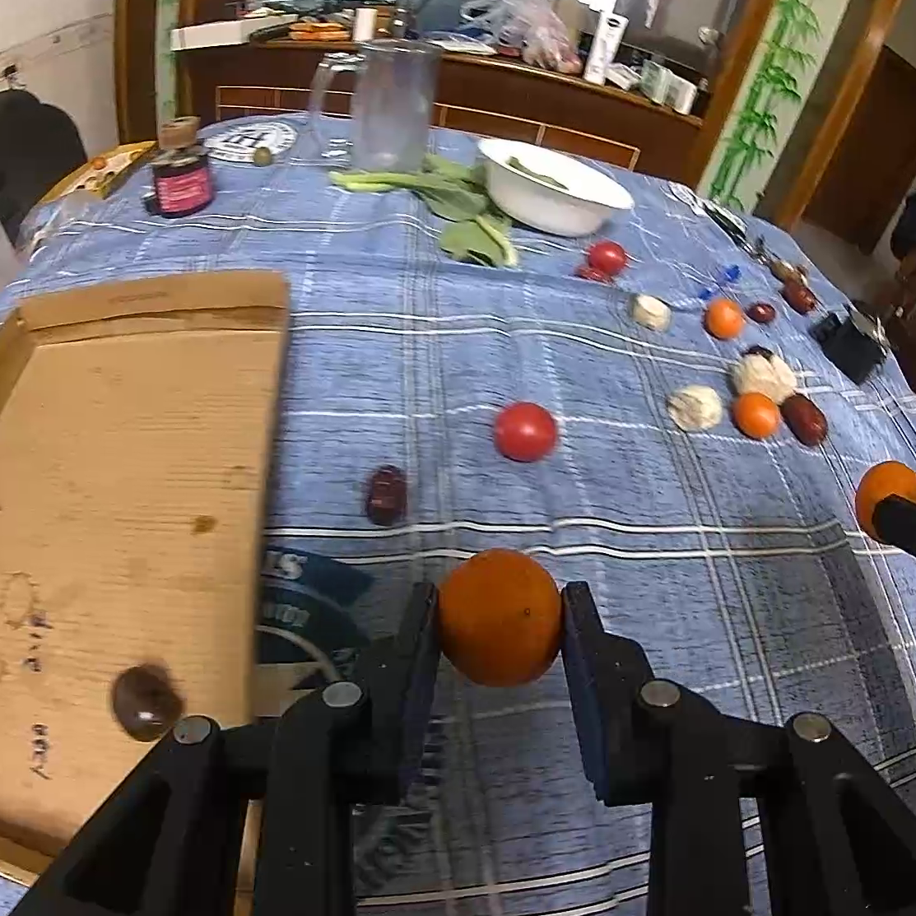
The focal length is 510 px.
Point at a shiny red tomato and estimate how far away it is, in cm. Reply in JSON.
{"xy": [525, 431], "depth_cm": 24.5}
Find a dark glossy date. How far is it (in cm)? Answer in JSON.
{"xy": [146, 701], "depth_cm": 12.8}
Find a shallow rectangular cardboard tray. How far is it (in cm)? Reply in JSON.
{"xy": [93, 446], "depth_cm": 19.8}
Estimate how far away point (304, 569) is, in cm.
19.7
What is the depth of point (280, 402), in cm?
24.7
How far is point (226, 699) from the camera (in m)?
0.15
